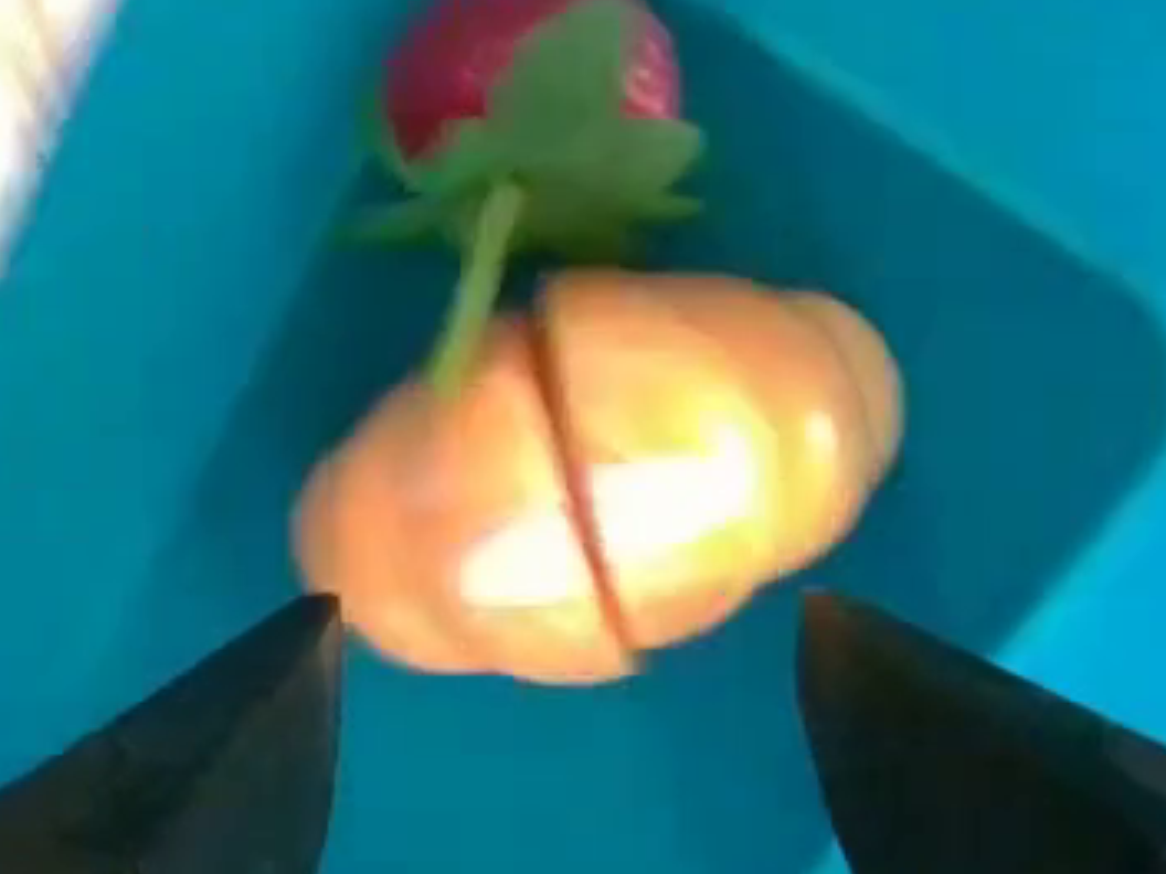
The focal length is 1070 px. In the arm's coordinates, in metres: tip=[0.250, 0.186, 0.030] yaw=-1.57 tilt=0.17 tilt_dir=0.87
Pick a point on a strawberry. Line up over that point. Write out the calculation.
Strawberry: at (528, 57)
Spot straight below the gripper: (586, 623)
Error right in the image ≈ -0.007 m
Error up in the image ≈ 0.056 m
Image right, in the arm's axes = (cos(yaw), sin(yaw)) = (cos(-1.57), sin(-1.57)) = (0.001, -1.000)
Image up, in the arm's axes = (-sin(yaw), cos(yaw)) = (1.000, 0.001)
Move = error right × image right + error up × image up = -0.007 × (0.001, -1.000) + 0.056 × (1.000, 0.001) = (0.056, 0.007) m
New position = tip + move = (0.250, 0.186) + (0.056, 0.007) = (0.306, 0.193) m
Distance to move = √(0.056² + 0.007²) = 0.056 m
Already lined up (within 0.02 m)? 0.056 ≥ 0.02, so no
